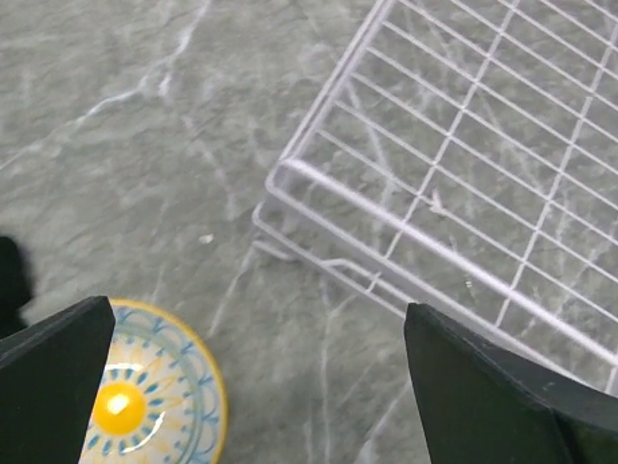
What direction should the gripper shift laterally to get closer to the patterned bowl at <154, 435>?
Left.
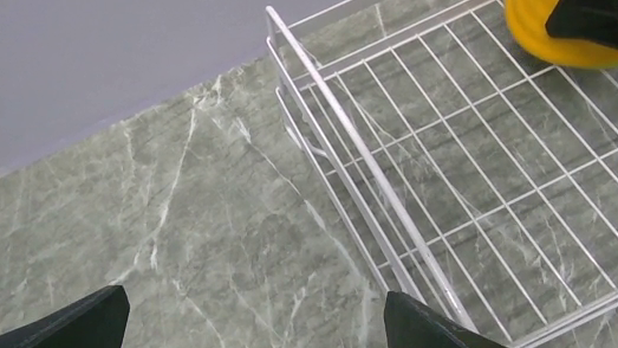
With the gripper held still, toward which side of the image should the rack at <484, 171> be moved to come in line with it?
Left.
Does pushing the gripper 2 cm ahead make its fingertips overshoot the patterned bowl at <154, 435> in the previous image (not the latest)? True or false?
False.
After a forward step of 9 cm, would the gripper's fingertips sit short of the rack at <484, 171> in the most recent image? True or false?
True.
